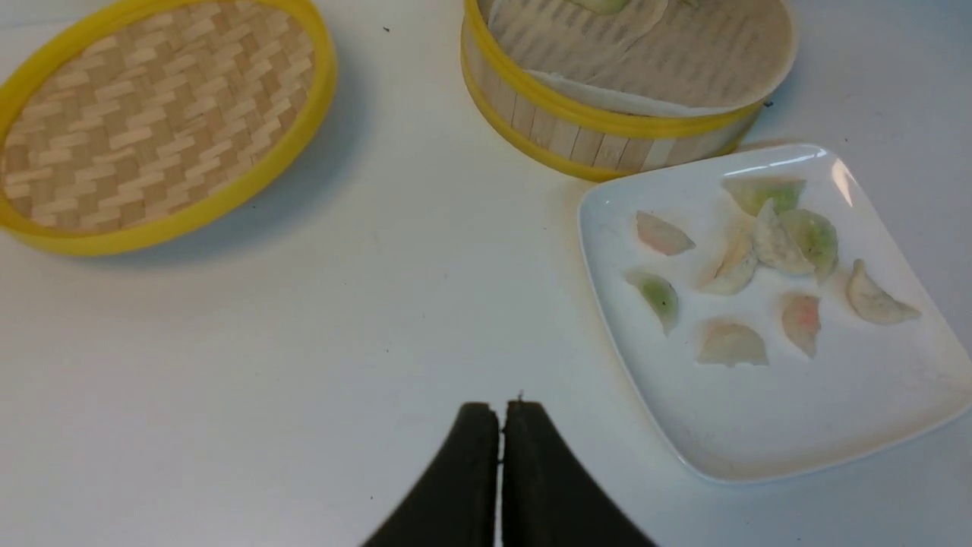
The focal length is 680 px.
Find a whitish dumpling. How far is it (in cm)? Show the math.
Position in the image: (659, 232)
Endpoints: (636, 223), (689, 249)
Size in pixels = √((689 - 636)² + (249 - 223)²) = 59 px
Physical size ≈ 4.3 cm
Depth = focal length · physical size / size in pixels = 680 · 4.3 / 59 = 49.6 cm
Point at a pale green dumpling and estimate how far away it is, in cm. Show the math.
Position in the image: (750, 191)
Endpoints: (733, 197), (800, 196)
Size in pixels = √((800 - 733)² + (197 - 196)²) = 67 px
Physical size ≈ 5.4 cm
Depth = focal length · physical size / size in pixels = 680 · 5.4 / 67 = 54.8 cm
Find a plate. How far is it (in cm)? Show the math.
Position in the image: (777, 420)
Endpoints: (717, 158), (835, 464)
Size in pixels = √((835 - 717)² + (464 - 158)²) = 328 px
Physical size ≈ 23.9 cm
Depth = focal length · physical size / size in pixels = 680 · 23.9 / 328 = 49.5 cm
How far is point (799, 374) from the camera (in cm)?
47.6
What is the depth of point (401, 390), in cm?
44.8
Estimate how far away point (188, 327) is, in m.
0.457
